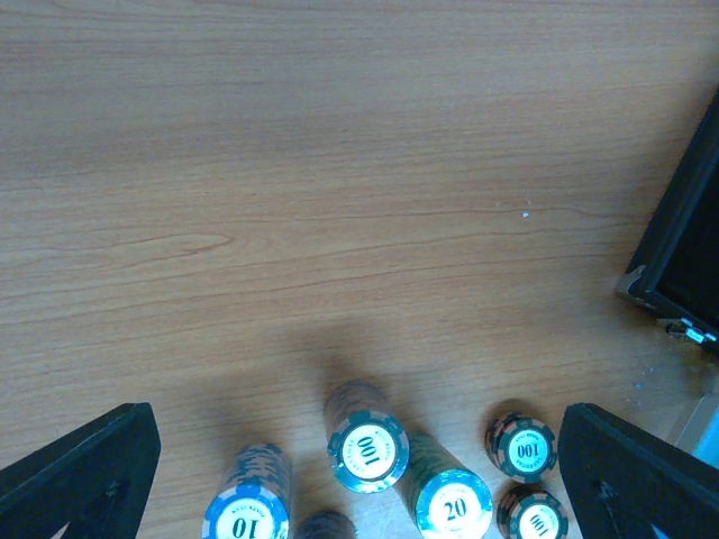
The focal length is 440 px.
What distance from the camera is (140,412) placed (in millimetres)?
89

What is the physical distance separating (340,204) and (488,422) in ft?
0.570

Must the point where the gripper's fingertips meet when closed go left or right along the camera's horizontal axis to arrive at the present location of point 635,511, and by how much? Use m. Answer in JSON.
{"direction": "right", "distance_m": 0.046}

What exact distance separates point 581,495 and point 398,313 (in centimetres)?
20.4

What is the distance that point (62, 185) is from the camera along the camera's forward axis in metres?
0.271

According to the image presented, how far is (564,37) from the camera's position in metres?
0.318

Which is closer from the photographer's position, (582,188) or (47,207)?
(47,207)

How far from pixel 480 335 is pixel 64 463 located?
0.261 meters

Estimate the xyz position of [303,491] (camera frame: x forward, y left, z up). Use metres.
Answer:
(0.273, 0.032, -0.137)

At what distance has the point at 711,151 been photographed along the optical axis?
294mm

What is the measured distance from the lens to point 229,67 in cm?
28.9

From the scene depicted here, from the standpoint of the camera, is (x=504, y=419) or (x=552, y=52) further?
(x=552, y=52)

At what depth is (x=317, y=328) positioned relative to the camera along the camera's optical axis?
282 mm

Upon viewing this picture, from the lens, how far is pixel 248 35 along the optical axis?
292mm

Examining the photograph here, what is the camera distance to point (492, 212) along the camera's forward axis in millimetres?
301

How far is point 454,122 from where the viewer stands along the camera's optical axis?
0.303m

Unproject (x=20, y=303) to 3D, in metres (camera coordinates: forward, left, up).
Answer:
(0.263, 0.202, -0.019)

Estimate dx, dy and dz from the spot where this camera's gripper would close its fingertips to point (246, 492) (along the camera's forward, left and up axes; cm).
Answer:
(10.9, 5.2, -6.9)

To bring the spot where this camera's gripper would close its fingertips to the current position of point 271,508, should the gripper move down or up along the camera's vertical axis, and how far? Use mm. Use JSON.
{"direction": "down", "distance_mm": 77}

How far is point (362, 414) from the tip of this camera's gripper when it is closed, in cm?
12.4

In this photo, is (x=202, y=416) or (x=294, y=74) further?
(x=294, y=74)

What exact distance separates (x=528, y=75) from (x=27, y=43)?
0.334 m

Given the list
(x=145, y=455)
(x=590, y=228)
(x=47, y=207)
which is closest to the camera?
(x=145, y=455)

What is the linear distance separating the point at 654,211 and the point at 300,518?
322mm

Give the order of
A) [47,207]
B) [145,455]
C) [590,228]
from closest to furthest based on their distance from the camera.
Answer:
[145,455], [47,207], [590,228]

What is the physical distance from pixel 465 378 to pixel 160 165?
24.2 centimetres

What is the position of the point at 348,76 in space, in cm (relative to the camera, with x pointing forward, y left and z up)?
(29.7, 0.4, 13.2)
